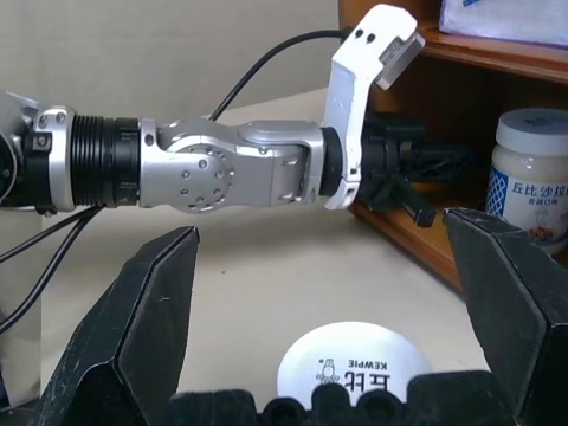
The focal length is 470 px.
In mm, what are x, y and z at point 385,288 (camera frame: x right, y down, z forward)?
(73, 54, 338)

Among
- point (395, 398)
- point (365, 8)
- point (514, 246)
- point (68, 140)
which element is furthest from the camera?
point (365, 8)

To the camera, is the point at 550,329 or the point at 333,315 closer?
the point at 550,329

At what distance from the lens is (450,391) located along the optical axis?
6.2 cm

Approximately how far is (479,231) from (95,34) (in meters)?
0.97

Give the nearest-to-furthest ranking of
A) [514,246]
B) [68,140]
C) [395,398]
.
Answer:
[395,398], [514,246], [68,140]

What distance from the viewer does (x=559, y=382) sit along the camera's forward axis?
0.234 feet

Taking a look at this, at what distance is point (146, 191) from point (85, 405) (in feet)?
0.70

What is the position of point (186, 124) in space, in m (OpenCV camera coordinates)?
(-0.058, -0.053, 0.272)

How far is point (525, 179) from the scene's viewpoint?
0.30 meters

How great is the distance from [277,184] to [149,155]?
8.0 centimetres

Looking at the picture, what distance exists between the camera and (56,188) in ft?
0.82

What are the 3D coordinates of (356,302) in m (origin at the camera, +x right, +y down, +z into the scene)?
(0.050, 0.062, 0.325)

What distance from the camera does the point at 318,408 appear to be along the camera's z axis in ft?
0.20

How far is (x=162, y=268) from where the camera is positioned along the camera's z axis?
87 millimetres

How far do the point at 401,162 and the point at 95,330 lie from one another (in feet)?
0.89

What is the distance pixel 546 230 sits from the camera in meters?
0.31

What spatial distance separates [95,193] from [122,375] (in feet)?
0.71

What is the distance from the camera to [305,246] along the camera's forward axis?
0.39 m

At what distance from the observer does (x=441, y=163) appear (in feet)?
1.09

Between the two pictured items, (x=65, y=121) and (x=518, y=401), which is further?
(x=65, y=121)
